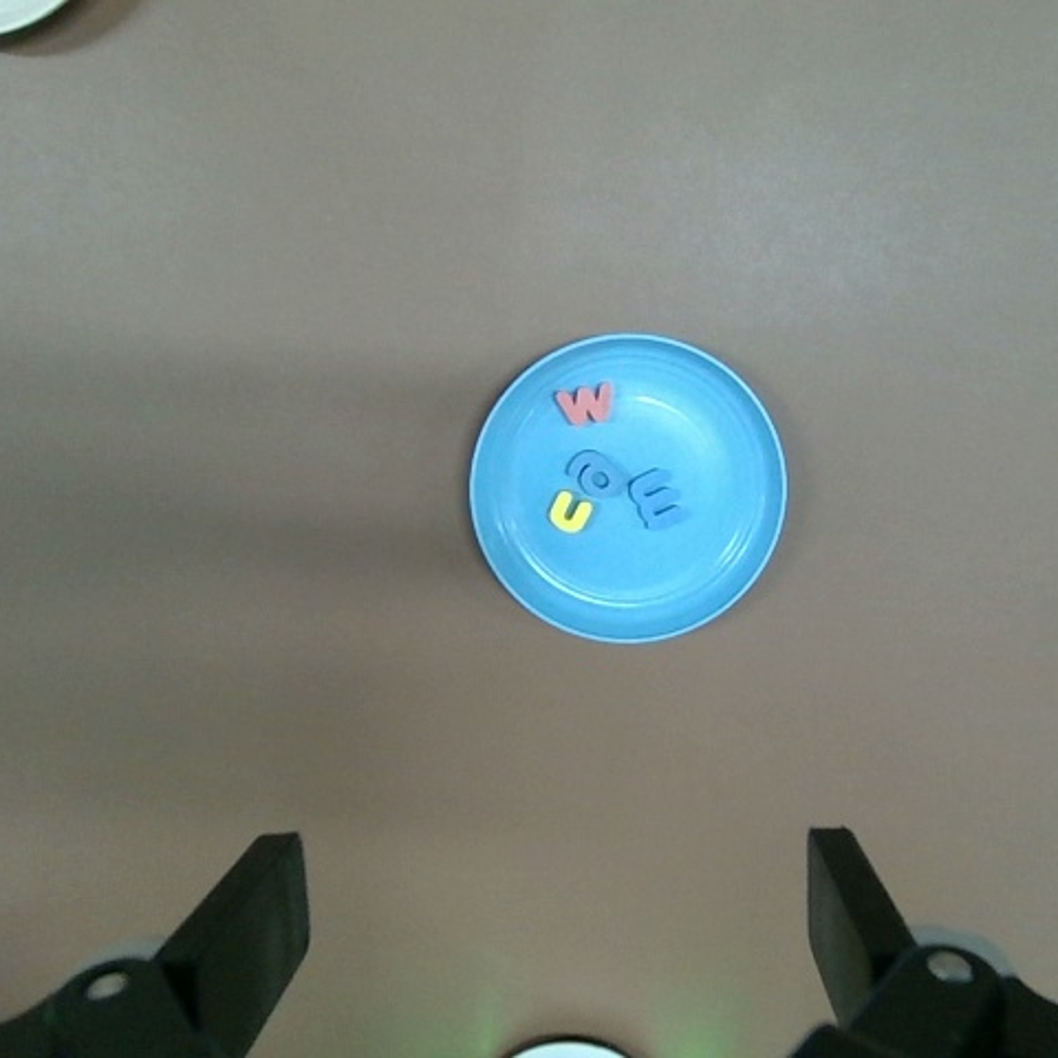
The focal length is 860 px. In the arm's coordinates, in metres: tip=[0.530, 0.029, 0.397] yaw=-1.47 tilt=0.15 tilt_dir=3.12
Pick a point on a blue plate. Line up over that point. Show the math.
Blue plate: at (627, 483)
Going straight down, the gripper lands at: (602, 464)
Error right in the picture ~ 0.016 m
Error up in the picture ~ -0.014 m
Picture right, in the arm's axes = (cos(yaw), sin(yaw)) = (cos(-1.47), sin(-1.47)) = (0.101, -0.995)
Picture up, in the arm's axes = (-sin(yaw), cos(yaw)) = (0.995, 0.101)
Move = error right * picture right + error up * picture up = 0.016 * (0.101, -0.995) + (-0.014) * (0.995, 0.101) = (-0.012, -0.017) m
Goal = tip + move = (0.530, 0.029) + (-0.012, -0.017) = (0.518, 0.012) m
Distance to move = sqrt((-0.012)**2 + (-0.017)**2) = 0.021 m
Already lined up (within 0.02 m)? 0.021 >= 0.02, so no
